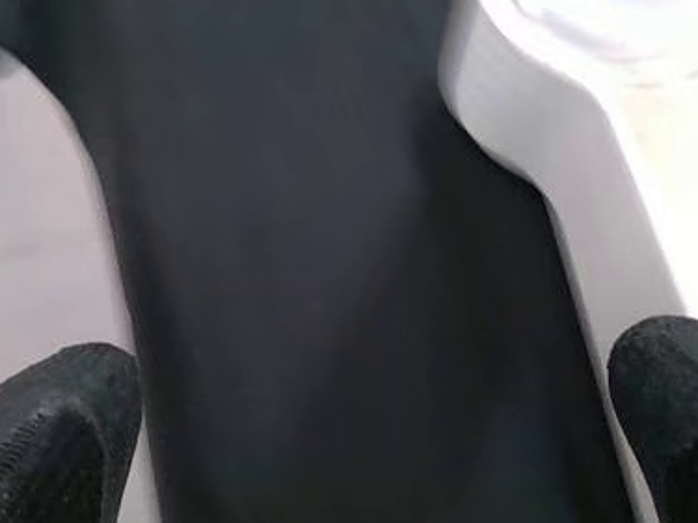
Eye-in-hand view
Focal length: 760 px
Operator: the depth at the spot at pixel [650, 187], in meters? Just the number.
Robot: 0.159
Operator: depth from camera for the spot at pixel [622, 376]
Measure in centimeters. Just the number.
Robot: 9.9
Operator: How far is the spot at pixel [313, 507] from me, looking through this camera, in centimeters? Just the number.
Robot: 16.2
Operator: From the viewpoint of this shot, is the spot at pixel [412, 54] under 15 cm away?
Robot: No.
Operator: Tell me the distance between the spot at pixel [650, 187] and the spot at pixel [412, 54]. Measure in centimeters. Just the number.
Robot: 9.4
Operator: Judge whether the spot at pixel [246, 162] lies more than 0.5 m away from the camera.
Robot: No.
